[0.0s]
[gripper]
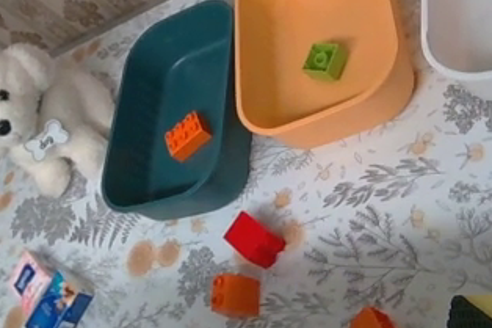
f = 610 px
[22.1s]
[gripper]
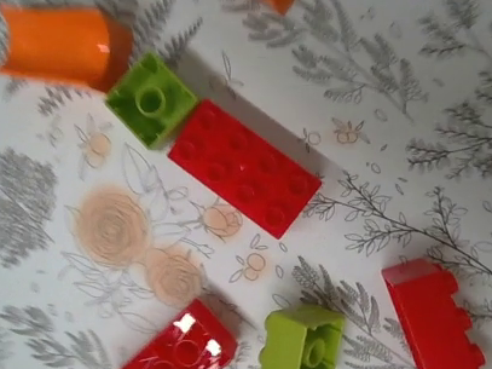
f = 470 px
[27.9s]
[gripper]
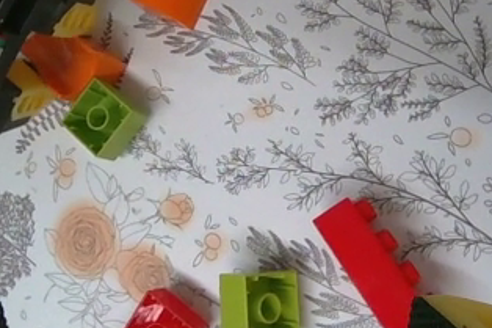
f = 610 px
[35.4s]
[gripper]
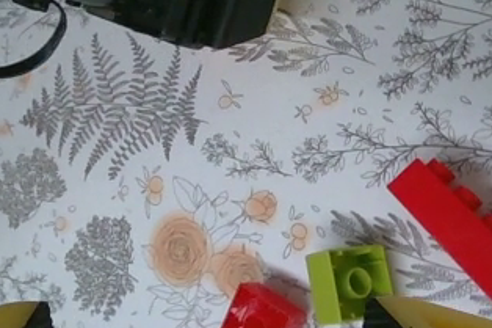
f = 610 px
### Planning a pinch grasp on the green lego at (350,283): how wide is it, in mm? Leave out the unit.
38

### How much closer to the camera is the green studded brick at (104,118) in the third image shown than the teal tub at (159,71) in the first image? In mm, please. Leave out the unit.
434

